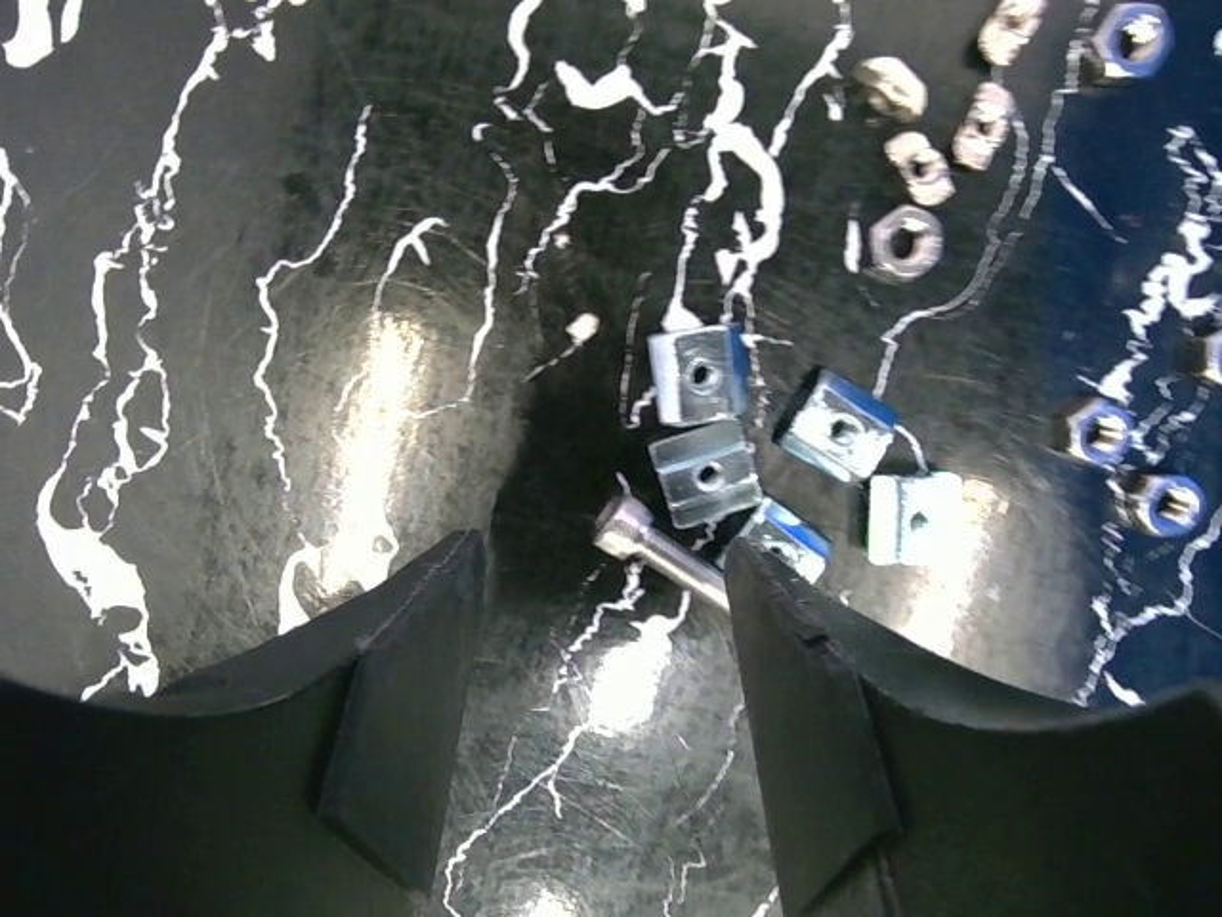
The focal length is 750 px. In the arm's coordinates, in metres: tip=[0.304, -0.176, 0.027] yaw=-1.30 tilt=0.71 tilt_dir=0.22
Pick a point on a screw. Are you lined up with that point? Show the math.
Screw: at (657, 549)
Where the gripper would land if lowered vertically: (602, 543)
Gap right in the image ≈ 0.012 m
Gap up in the image ≈ -0.001 m
Image right, in the arm's axes = (cos(yaw), sin(yaw)) = (cos(-1.30), sin(-1.30)) = (0.267, -0.964)
Image up, in the arm's axes = (-sin(yaw), cos(yaw)) = (0.964, 0.267)
Move = gap right * image right + gap up * image up = 0.012 * (0.267, -0.964) + (-0.001) * (0.964, 0.267) = (0.002, -0.012) m
Target = tip + move = (0.304, -0.176) + (0.002, -0.012) = (0.306, -0.188) m
Distance to move = sqrt(0.002^2 + (-0.012)^2) = 0.012 m
Lined up (within 0.02 m)? 0.012 < 0.02, so yes
